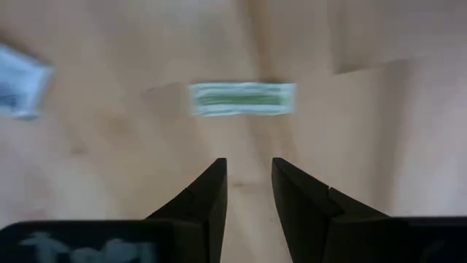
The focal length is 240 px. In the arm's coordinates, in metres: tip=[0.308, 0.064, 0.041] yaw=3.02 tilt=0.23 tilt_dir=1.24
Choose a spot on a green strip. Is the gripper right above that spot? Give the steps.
Green strip: pixel (243, 98)
Where the gripper would land: (253, 109)
Offset right in the picture ≈ -0.007 m
Offset up in the picture ≈ 0.008 m
Picture right, in the arm's axes = (cos(yaw), sin(yaw)) = (cos(3.02), sin(3.02)) = (-0.993, 0.121)
Picture up, in the arm's axes = (-sin(yaw), cos(yaw)) = (-0.121, -0.993)
Move = offset right · picture right + offset up · picture up = -0.007 · (-0.993, 0.121) + 0.008 · (-0.121, -0.993) = (0.006, -0.009) m
Goal = tip + move = (0.308, 0.064) + (0.006, -0.009) = (0.314, 0.055) m
Distance to move = √(0.006² + (-0.009)²) = 0.011 m
Lined up (within 0.02 m)? 0.011 < 0.02, so yes
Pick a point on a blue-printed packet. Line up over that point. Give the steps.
Blue-printed packet: pixel (18, 88)
Where the gripper would land: (253, 109)
Offset right in the picture ≈ -0.148 m
Offset up in the picture ≈ 0.018 m
Picture right, in the arm's axes = (cos(yaw), sin(yaw)) = (cos(3.02), sin(3.02)) = (-0.993, 0.121)
Picture up, in the arm's axes = (-sin(yaw), cos(yaw)) = (-0.121, -0.993)
Move = offset right · picture right + offset up · picture up = -0.148 · (-0.993, 0.121) + 0.018 · (-0.121, -0.993) = (0.145, -0.036) m
Goal = tip + move = (0.308, 0.064) + (0.145, -0.036) = (0.453, 0.028) m
Distance to move = √(0.145² + (-0.036)²) = 0.149 m
Lined up before moving (within 0.02 m)? 0.149 ≥ 0.02, so no
